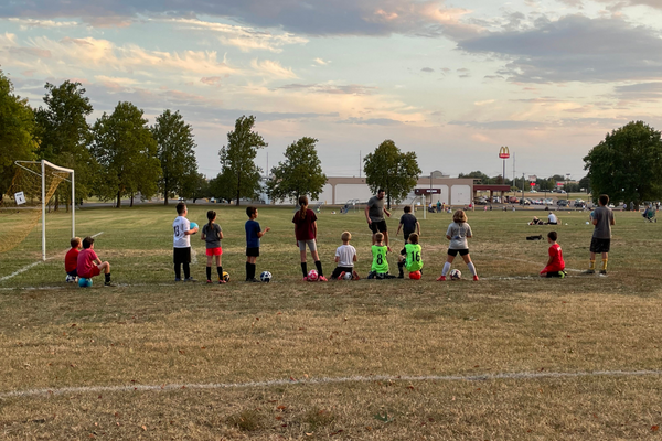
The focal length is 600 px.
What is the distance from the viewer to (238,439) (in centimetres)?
439

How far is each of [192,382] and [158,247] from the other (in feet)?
53.4

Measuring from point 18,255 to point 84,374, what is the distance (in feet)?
47.2

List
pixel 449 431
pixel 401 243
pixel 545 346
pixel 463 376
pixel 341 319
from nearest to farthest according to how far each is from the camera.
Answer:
1. pixel 449 431
2. pixel 463 376
3. pixel 545 346
4. pixel 341 319
5. pixel 401 243

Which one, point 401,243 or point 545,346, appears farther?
point 401,243

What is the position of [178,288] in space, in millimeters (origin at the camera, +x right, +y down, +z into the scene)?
(-3007, 1335, 11711)

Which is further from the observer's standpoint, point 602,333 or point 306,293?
point 306,293

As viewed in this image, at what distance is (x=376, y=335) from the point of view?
7.55 m

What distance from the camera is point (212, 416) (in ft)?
15.8

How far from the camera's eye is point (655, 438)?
4375mm

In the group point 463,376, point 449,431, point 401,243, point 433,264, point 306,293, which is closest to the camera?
point 449,431

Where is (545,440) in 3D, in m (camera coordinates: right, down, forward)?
(1.57, 1.61, 4.35)

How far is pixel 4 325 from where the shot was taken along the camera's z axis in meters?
8.16

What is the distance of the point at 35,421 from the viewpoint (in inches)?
184

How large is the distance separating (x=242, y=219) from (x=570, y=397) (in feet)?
139

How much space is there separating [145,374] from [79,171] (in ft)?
211

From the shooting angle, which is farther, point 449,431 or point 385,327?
point 385,327

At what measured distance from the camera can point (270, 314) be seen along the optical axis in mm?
8953

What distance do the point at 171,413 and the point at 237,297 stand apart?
581 cm

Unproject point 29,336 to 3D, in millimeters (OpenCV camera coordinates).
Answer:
(-3795, 1464, 7484)

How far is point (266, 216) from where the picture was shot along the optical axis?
5562cm

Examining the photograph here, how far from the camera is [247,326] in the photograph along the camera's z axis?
810 centimetres

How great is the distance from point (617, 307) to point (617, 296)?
1327 millimetres
